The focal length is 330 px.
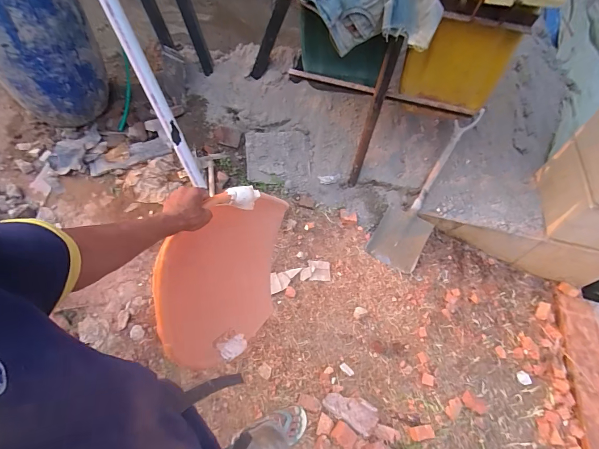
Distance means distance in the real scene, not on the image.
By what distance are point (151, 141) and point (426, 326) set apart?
1.574 metres

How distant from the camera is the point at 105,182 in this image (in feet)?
5.077

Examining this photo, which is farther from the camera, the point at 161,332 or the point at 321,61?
the point at 321,61

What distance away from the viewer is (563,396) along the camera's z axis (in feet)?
4.572

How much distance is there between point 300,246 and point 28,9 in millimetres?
1350

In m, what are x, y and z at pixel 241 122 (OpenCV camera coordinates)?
(-0.305, -0.532, 1.714)

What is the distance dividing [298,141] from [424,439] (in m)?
1.364

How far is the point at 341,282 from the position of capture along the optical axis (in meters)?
1.468

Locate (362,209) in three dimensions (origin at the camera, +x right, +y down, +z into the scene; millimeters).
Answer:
(310, -71, 1627)

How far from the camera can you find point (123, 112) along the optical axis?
1763 millimetres

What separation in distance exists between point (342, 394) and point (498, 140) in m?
1.345

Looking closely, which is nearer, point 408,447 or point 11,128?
point 408,447

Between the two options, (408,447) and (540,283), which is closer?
(408,447)

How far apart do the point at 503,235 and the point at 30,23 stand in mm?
2107

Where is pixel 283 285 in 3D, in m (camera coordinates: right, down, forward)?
(-0.070, 0.266, 1.425)

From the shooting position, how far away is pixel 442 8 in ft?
3.033

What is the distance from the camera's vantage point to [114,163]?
1580 millimetres

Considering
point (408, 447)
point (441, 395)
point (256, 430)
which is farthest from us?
point (441, 395)

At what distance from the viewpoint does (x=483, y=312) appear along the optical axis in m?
1.509

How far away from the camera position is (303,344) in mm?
1306

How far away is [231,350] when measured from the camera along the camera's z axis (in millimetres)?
829

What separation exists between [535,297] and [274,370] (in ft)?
4.365

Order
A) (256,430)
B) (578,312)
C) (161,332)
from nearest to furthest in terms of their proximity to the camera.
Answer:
1. (161,332)
2. (256,430)
3. (578,312)
